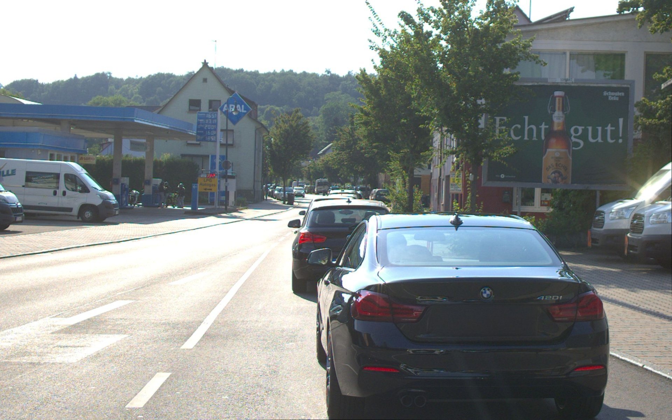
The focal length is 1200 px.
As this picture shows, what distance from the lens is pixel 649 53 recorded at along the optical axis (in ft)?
120

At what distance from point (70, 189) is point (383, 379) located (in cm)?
4357

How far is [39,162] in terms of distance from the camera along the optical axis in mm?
49133

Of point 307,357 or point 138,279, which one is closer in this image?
point 307,357

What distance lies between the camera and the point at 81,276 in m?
21.5

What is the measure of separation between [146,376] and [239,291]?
8572 millimetres

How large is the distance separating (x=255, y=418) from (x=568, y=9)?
33.2m

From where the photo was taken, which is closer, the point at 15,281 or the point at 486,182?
the point at 15,281

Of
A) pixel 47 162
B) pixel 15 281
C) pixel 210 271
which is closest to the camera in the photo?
pixel 15 281

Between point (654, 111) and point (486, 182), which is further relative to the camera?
point (654, 111)

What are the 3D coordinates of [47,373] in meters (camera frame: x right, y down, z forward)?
(-2.45, 1.42, 10.26)

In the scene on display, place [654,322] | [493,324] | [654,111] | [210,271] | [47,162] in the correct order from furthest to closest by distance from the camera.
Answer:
1. [47,162]
2. [654,111]
3. [210,271]
4. [654,322]
5. [493,324]

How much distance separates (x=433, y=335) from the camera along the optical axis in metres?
6.91

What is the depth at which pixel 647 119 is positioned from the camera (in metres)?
32.1

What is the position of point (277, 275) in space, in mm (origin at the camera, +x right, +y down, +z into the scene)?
(-1031, 1273, 21901)

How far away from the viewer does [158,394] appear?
922cm

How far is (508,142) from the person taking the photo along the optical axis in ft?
92.8

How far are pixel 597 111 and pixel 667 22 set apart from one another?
120 inches

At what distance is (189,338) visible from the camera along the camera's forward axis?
42.2ft

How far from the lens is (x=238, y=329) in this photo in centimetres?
1364

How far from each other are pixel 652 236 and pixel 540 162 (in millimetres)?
8740

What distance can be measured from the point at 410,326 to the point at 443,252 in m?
2.76

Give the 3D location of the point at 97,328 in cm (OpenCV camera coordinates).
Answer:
(-270, 139, 1372)
